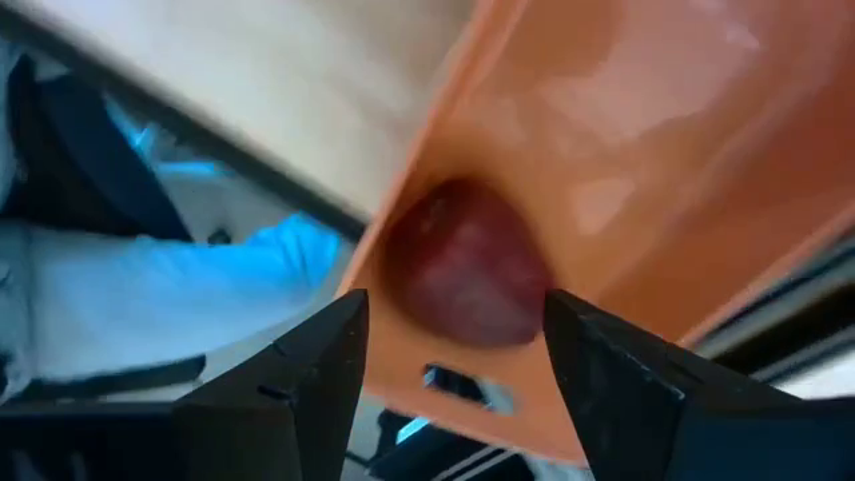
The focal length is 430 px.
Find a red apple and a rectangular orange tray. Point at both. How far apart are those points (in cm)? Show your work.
Red apple: at (469, 265), depth ≈ 16.6 cm
Rectangular orange tray: at (628, 147), depth ≈ 18.3 cm
Difference across the image ≈ 8.5 cm
Depth difference = 18.3 − 16.6 = 1.7 cm
Distance = √(difference across the image² + depth difference²) = √(8.5² + 1.7²) = 8.7 cm
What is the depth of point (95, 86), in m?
0.196
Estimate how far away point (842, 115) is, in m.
0.160
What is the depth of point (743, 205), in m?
0.176
